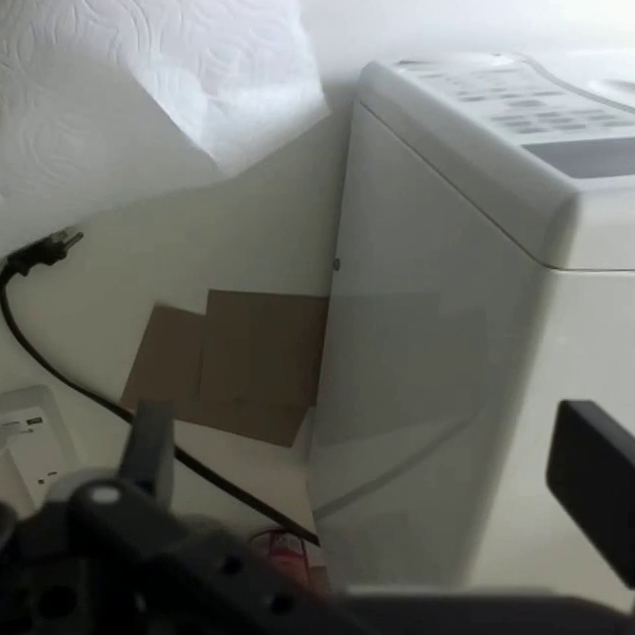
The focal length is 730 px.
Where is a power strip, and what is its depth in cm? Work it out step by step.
Location: (30, 421)
Edges: (16, 390), (54, 479)
Apparent span = sqrt((54 - 16)^2 + (479 - 390)^2) = 97 px
Actual span ≈ 8.8 cm
Depth = focal length * actual span / apparent span = 730 * 8.8 / 97 = 66.2 cm
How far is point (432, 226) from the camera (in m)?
0.354
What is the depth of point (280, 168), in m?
0.534
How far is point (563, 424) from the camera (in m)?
0.155
